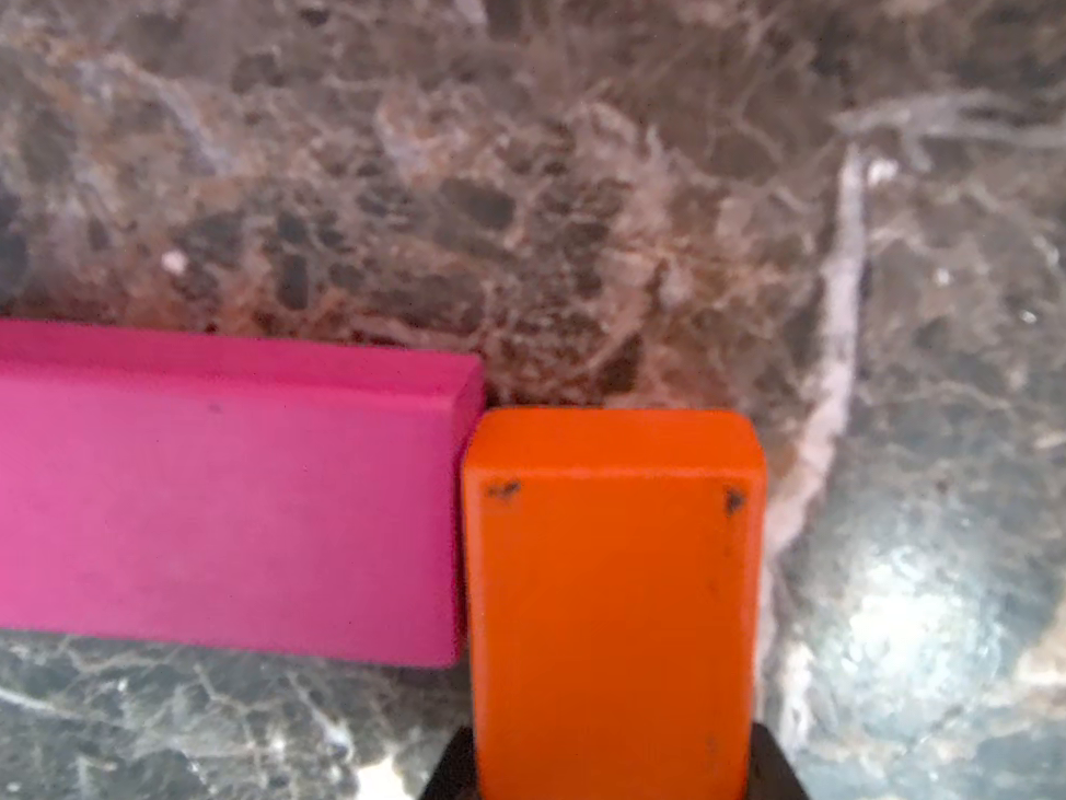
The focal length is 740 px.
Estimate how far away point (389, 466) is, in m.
0.071
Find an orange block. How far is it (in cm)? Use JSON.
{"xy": [615, 506], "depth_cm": 7.0}
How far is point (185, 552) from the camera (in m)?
0.075
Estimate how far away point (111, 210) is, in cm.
8.1
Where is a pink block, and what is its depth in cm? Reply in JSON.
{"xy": [118, 483], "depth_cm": 7.3}
